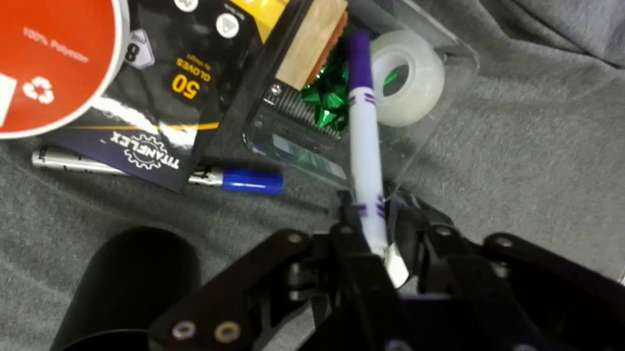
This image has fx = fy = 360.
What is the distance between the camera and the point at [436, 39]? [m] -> roughly 0.256 meters
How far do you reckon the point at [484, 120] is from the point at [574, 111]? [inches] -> roughly 3.7 inches
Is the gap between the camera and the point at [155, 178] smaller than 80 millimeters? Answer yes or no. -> no
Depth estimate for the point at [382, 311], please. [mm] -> roughly 79 millimeters
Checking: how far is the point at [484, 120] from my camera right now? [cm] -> roughly 30.3 centimeters
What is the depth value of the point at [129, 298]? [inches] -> roughly 8.6 inches
